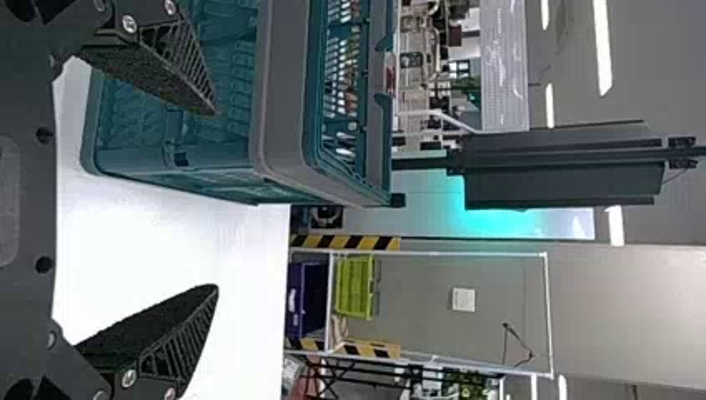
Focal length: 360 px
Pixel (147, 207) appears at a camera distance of 41.8 cm.
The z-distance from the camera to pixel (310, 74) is 28.8 cm.
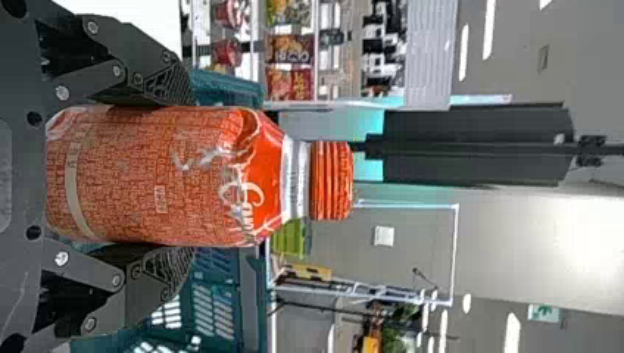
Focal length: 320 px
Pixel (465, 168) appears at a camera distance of 132.2 cm.
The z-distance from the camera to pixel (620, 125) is 230.7 cm.
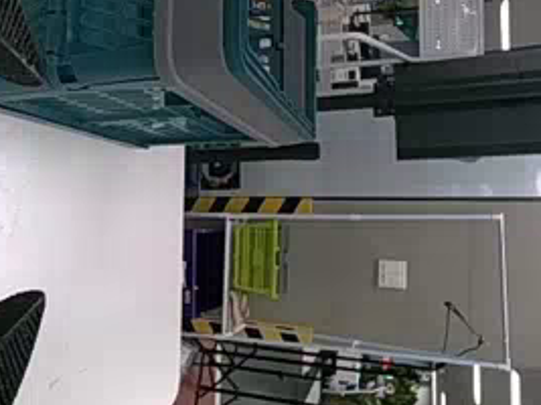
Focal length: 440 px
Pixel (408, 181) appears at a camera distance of 220.1 cm.
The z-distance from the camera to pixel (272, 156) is 182.3 cm.
